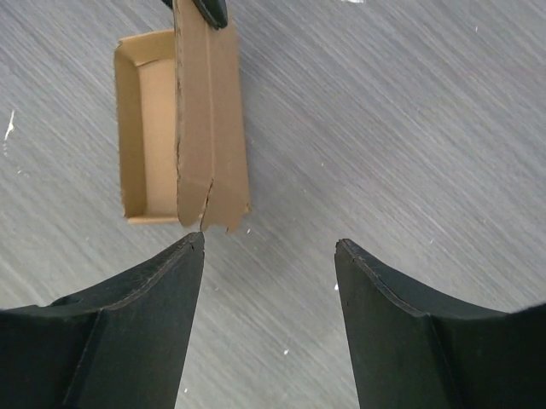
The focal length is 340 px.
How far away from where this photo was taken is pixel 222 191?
15.7 cm

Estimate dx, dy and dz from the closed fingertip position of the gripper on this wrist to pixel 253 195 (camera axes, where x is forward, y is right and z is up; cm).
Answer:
(11.0, -1.3, 2.5)

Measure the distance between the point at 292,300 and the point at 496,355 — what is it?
0.695 ft

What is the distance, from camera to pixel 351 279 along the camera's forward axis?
12.3cm

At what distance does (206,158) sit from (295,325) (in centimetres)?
16.5

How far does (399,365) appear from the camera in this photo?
0.076 meters

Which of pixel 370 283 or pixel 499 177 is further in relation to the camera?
pixel 499 177

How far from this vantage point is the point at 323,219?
26.1cm

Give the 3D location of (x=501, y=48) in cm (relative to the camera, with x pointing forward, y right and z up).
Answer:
(28.6, 19.6, 13.4)

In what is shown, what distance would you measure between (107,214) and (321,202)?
0.164m

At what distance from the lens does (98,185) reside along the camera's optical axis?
25.2cm

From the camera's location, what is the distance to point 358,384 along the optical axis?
0.111 meters

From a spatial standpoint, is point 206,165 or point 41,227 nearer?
point 206,165

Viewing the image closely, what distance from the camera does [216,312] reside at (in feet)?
0.816

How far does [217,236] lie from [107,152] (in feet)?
0.350

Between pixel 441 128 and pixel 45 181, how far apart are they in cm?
31.6

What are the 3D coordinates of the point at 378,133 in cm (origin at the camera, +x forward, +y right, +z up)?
(27.1, 8.5, 5.8)

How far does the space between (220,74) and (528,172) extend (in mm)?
267

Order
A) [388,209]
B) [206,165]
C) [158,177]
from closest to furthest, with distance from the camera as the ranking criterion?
[206,165], [158,177], [388,209]

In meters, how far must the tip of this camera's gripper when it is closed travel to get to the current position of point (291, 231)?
0.110

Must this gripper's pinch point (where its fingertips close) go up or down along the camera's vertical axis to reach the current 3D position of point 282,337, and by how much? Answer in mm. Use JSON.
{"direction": "down", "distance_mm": 82}

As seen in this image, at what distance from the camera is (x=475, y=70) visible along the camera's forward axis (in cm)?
28.2

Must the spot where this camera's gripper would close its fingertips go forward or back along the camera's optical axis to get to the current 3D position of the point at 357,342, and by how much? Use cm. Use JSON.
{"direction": "back", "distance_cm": 3.6}

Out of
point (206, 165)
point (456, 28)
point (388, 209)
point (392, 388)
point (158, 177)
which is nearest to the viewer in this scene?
point (392, 388)

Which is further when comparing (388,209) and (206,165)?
(388,209)

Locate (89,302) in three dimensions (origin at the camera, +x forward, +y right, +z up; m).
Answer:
(0.075, -0.042, -0.022)

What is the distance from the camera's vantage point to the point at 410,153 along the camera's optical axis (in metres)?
0.271
